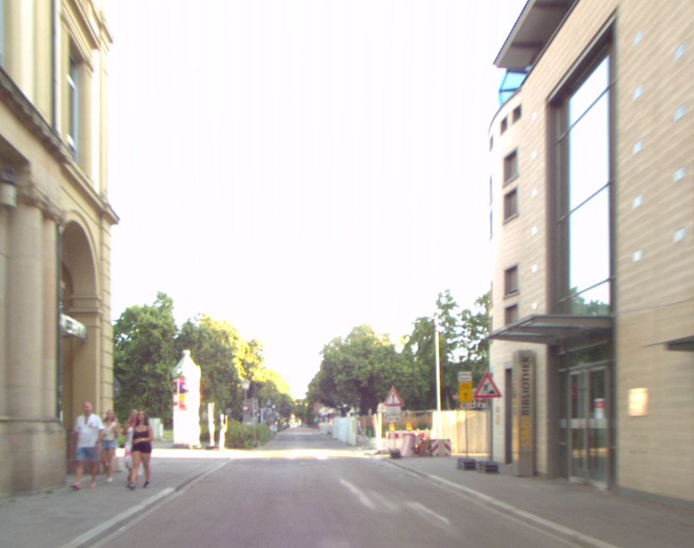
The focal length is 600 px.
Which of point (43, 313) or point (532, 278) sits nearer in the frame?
point (43, 313)

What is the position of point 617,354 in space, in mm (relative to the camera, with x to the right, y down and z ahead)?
(5217, 1676, 12409)

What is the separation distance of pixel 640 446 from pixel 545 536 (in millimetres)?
3460

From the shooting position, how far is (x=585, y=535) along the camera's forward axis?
8.52 m

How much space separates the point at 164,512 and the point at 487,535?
5.70 metres

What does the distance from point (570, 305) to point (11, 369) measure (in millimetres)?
12439

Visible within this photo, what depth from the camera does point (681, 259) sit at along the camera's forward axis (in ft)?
35.4

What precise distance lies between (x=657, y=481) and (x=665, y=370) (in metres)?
1.91

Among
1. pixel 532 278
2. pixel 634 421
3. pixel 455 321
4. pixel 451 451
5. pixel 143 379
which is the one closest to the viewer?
pixel 634 421

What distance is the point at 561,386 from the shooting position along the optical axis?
15384 millimetres

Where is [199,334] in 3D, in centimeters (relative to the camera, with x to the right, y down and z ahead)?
(-1310, 530, 5202)

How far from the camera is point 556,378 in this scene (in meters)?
15.4

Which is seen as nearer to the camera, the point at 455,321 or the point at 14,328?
the point at 14,328

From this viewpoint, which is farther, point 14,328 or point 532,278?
point 532,278

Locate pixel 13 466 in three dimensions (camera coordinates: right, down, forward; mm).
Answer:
(-6169, 3435, 10001)

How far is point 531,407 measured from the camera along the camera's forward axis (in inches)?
628

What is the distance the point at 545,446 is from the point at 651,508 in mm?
4666

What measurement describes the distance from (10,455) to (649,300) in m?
11.9

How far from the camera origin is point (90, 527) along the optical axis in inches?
317

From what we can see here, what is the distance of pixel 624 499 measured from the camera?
1137cm

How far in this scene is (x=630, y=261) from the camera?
12.4 meters

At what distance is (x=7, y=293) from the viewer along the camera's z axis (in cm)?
1084

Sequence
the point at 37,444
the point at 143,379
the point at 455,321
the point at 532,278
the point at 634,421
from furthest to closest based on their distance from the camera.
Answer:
the point at 455,321, the point at 143,379, the point at 532,278, the point at 634,421, the point at 37,444
